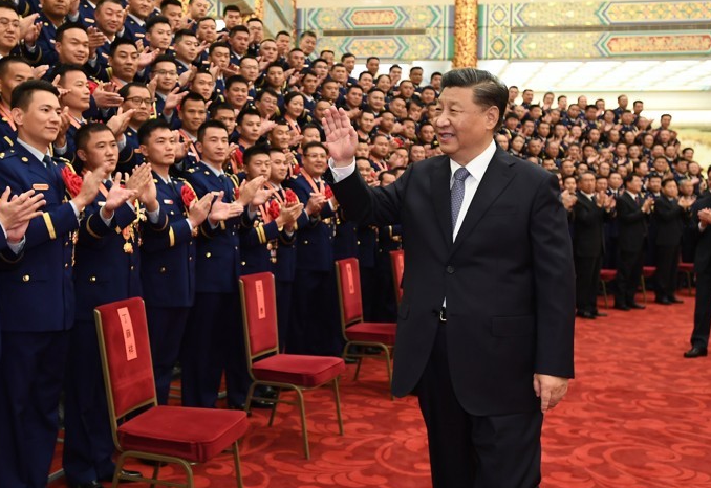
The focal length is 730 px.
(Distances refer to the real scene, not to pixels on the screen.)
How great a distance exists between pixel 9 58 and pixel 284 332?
2.27 meters

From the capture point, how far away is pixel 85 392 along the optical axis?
116 inches

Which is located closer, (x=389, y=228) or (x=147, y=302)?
(x=147, y=302)

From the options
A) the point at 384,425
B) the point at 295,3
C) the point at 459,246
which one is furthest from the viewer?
the point at 295,3

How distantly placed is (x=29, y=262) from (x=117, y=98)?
1.40m

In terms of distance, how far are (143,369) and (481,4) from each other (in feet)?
41.5

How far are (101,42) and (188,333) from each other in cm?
186

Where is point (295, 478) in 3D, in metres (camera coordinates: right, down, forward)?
(-0.26, 1.00, 3.17)

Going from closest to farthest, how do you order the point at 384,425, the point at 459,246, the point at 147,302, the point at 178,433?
1. the point at 459,246
2. the point at 178,433
3. the point at 147,302
4. the point at 384,425

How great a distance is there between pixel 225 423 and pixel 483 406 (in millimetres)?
1083

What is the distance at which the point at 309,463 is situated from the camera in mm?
3356

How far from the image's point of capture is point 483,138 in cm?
200

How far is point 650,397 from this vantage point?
483 centimetres

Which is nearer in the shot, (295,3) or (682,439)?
(682,439)

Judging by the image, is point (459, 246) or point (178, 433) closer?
point (459, 246)

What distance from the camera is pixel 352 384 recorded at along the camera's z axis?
15.8 ft

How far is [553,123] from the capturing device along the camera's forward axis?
34.9ft

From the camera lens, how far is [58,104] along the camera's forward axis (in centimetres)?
258

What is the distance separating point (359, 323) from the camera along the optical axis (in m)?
4.72

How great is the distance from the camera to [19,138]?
261 centimetres

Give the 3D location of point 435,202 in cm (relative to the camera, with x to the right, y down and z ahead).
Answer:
(22, -12, 204)

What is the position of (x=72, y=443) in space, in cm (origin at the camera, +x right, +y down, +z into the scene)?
(-115, 82, 294)

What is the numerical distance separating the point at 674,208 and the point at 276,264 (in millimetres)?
6356
